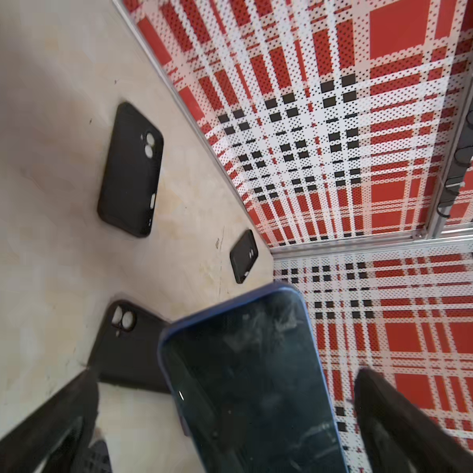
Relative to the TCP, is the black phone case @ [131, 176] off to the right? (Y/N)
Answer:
N
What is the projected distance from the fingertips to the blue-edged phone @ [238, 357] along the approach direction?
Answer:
Still 25 millimetres.
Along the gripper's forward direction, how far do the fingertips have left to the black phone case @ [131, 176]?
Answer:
262 millimetres from the fingertips.
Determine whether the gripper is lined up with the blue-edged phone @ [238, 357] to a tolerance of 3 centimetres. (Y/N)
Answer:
Y
